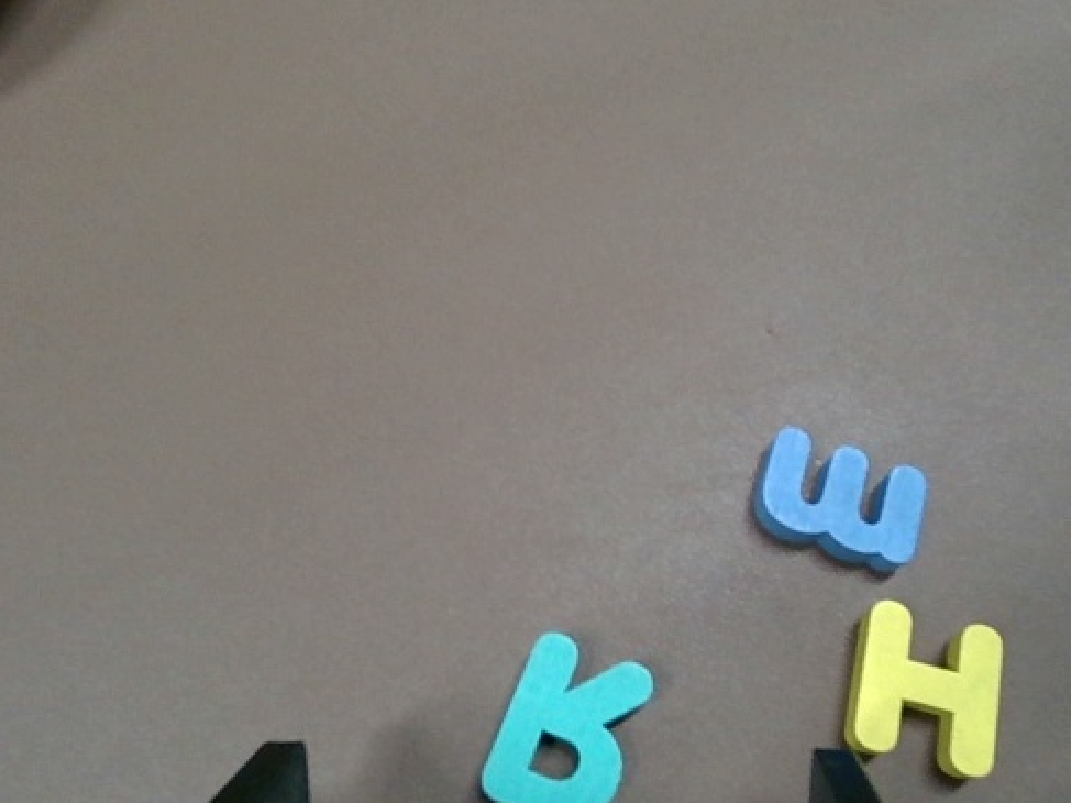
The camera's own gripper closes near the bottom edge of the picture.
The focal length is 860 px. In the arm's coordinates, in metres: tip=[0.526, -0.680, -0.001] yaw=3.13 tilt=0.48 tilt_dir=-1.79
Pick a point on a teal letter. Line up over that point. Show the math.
Teal letter: at (546, 707)
Where the gripper would land: (560, 791)
Offset right in the picture ≈ -0.003 m
Offset up in the picture ≈ 0.016 m
Picture right, in the arm's axes = (cos(yaw), sin(yaw)) = (cos(3.13), sin(3.13)) = (-1.000, 0.012)
Picture up, in the arm's axes = (-sin(yaw), cos(yaw)) = (-0.012, -1.000)
Move = offset right × picture right + offset up × picture up = -0.003 × (-1.000, 0.012) + 0.016 × (-0.012, -1.000) = (0.003, -0.016) m
Goal = tip + move = (0.526, -0.680) + (0.003, -0.016) = (0.529, -0.696) m
Length of the move = √(0.003² + (-0.016)²) = 0.016 m
Lined up already (within 0.02 m)? 0.016 < 0.02, so yes
